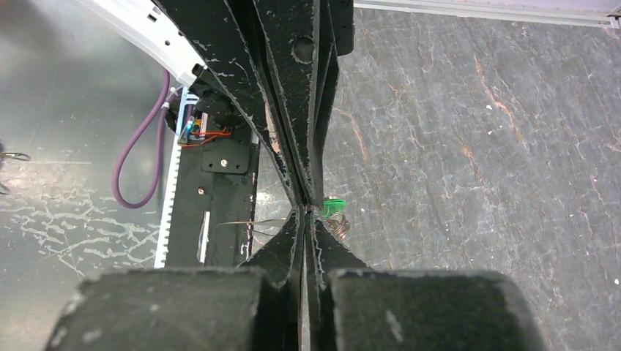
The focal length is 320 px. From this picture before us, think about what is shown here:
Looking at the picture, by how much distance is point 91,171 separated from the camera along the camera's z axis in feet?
1.510

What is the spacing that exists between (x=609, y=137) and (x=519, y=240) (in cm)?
25.7

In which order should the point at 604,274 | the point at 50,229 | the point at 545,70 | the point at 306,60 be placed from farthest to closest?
1. the point at 545,70
2. the point at 604,274
3. the point at 50,229
4. the point at 306,60

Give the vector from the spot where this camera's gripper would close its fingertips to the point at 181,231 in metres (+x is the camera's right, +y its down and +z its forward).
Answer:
(-0.178, 0.061, 0.296)

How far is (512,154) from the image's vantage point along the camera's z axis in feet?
1.691

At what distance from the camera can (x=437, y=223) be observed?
479mm

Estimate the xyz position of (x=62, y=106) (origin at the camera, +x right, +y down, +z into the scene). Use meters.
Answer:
(-0.379, -0.108, 0.483)

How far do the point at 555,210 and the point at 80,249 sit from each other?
709 millimetres

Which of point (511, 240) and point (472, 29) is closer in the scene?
point (511, 240)

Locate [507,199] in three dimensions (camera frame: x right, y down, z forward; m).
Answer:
(0.312, 0.036, 0.495)

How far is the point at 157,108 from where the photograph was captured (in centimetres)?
44.7

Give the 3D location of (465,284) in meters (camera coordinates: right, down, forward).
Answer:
(0.017, 0.011, 0.033)

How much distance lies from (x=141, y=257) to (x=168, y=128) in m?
0.193

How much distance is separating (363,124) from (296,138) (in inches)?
15.79

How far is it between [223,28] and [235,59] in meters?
0.011

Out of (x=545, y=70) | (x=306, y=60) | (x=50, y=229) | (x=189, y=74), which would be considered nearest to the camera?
(x=306, y=60)

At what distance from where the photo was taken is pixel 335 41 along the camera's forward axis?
0.150m

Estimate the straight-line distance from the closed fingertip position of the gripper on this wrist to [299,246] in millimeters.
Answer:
51

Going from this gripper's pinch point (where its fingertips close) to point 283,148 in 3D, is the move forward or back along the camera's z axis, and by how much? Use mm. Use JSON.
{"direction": "back", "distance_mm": 18}

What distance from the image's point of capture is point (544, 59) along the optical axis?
22.36 inches

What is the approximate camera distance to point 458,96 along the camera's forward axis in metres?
0.537

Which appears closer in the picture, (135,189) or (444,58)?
(135,189)

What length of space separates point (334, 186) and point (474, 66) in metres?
0.336

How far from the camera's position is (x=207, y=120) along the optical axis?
48.4cm

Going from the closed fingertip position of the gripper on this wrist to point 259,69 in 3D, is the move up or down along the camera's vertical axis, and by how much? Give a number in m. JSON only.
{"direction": "up", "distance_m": 0.054}

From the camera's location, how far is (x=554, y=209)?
49.7 cm

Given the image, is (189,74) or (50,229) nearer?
(189,74)
